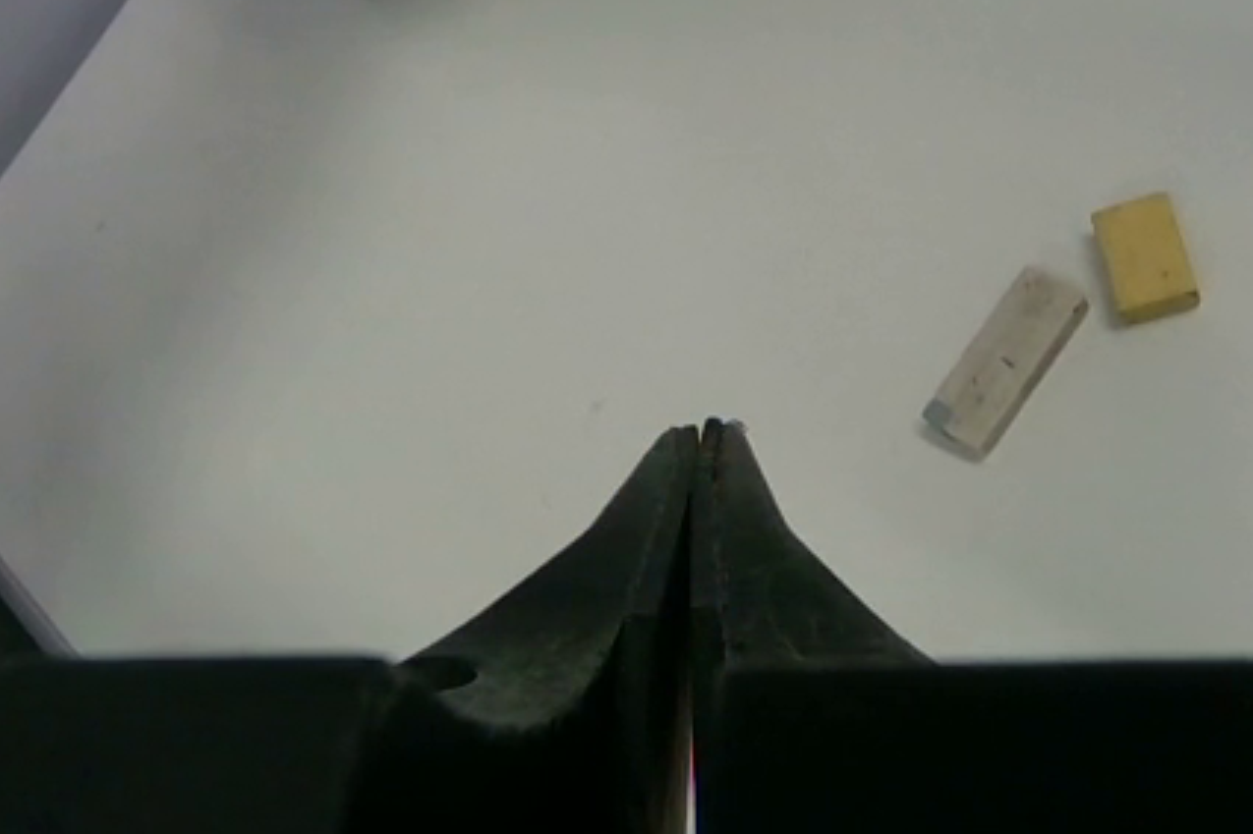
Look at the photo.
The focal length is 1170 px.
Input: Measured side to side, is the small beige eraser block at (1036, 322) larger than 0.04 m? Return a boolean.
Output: false
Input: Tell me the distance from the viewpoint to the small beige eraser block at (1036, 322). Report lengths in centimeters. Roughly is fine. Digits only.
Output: 33
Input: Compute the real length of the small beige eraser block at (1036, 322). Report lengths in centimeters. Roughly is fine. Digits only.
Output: 6
